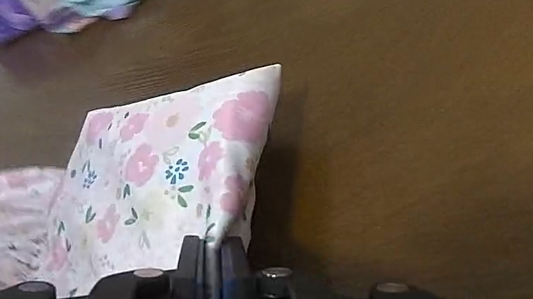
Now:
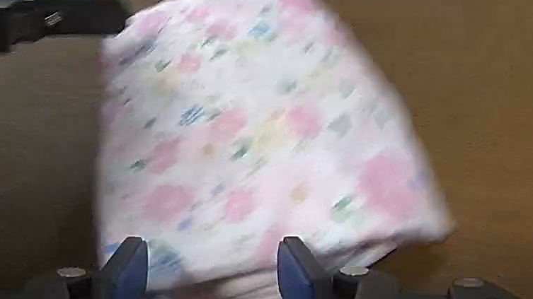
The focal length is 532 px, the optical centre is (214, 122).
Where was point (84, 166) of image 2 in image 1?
out of view
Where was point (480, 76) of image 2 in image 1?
[399, 204]
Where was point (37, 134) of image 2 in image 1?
out of view
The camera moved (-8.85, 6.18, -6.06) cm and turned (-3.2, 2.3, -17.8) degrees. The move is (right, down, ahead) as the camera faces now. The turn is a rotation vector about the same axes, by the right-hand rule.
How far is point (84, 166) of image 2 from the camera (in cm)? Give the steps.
Match in image 1: out of view, so can't triangulate
Estimated depth ≈ 29.0 cm
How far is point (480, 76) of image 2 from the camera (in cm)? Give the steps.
Match in image 1: (399, 204)
Lens distortion: too large to triangulate
Estimated depth ≈ 25.0 cm
